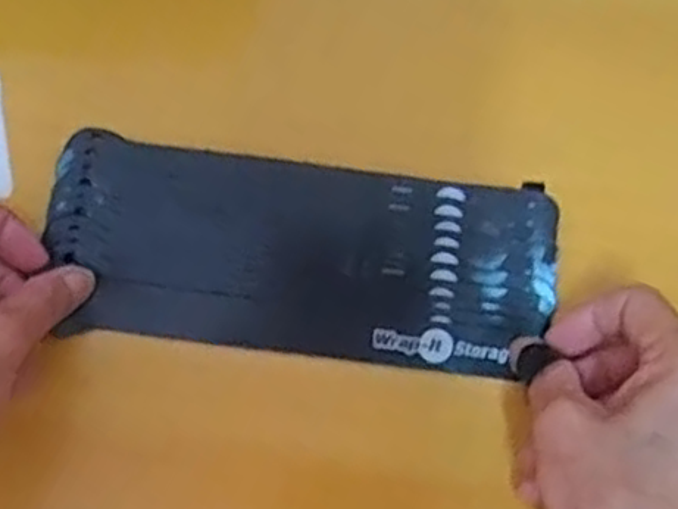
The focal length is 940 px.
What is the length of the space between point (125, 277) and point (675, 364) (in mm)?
205

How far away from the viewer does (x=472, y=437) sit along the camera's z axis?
368mm

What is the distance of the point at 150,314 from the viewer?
371mm

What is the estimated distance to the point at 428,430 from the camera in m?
0.368

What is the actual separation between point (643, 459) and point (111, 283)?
20.6 centimetres

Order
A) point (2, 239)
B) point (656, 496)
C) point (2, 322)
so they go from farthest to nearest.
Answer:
point (2, 239) > point (2, 322) > point (656, 496)

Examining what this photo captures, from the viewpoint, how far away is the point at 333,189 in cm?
38.3

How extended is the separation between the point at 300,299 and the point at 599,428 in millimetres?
127

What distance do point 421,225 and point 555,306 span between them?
61 mm

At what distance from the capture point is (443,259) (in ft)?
1.230

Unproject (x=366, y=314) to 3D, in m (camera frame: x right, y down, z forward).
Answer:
(0.011, 0.024, 0.372)

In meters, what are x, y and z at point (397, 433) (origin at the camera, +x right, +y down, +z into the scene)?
(0.023, 0.070, 0.368)

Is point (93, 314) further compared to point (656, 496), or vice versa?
point (93, 314)

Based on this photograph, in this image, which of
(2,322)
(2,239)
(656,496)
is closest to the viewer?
(656,496)

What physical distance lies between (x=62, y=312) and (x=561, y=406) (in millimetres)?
185

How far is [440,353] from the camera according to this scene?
366 millimetres

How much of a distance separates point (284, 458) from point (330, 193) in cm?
10.7

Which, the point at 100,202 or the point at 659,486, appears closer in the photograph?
the point at 659,486

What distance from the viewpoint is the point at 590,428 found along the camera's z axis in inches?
11.97

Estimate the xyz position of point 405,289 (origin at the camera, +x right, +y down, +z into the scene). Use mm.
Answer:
(26, 14, 372)

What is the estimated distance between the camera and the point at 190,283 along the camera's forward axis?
37.5cm

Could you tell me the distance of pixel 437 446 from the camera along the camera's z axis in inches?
14.47

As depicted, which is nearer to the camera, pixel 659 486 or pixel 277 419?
pixel 659 486
